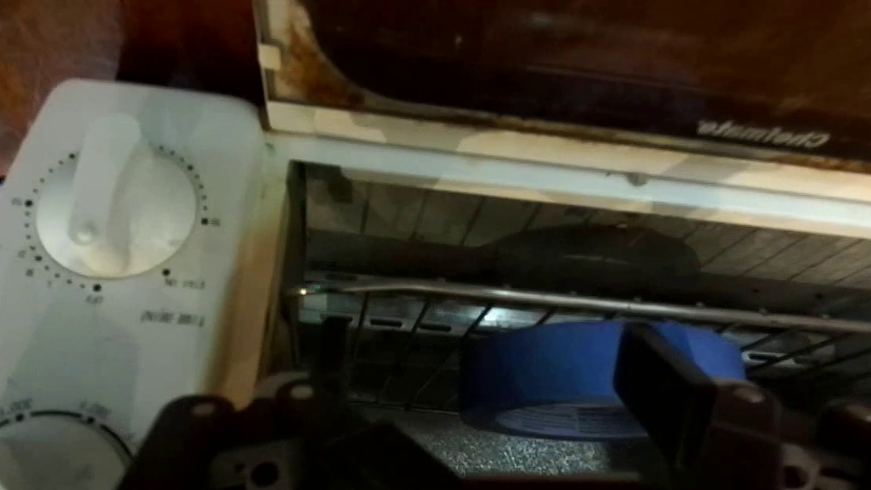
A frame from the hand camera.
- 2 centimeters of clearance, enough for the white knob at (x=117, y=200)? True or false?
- False.
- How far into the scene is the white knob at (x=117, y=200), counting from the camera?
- 13.8 centimeters.
